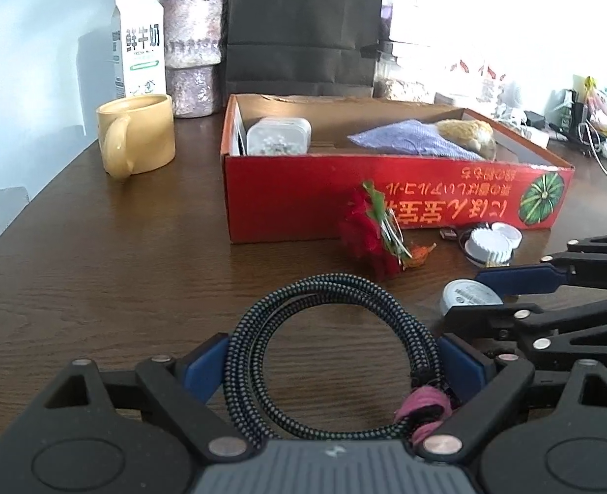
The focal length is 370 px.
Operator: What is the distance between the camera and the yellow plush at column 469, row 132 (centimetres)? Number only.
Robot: 37.3
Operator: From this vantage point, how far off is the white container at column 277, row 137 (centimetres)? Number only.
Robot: 37.5
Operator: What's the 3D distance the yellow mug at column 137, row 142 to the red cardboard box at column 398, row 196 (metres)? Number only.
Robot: 0.284
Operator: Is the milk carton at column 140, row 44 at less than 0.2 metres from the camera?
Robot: no
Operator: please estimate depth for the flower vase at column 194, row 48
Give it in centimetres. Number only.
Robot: 52.3
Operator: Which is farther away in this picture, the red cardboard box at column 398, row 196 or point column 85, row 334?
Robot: red cardboard box at column 398, row 196
